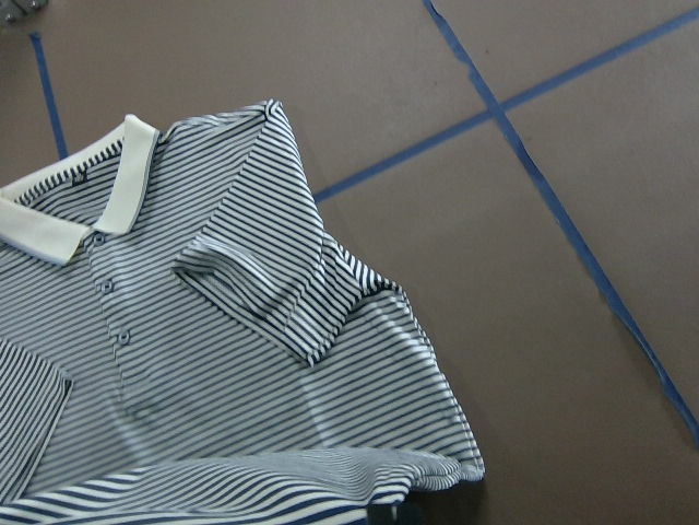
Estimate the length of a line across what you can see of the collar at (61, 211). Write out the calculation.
True size ≈ 17.0 cm
Opposite edges: (7, 243), (151, 160)
Size in pixels = sqrt((151 - 7)^2 + (243 - 160)^2) = 166 px
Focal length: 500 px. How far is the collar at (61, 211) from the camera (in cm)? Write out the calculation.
Depth = focal length * true size / size in pixels = 500 * 17.0 / 166 = 51.2 cm
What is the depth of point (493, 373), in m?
0.383
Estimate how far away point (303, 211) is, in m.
0.436
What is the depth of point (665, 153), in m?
0.405
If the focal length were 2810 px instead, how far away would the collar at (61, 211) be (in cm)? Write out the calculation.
Depth = focal length * true size / size in pixels = 2810 * 17.0 / 166 = 287.8 cm
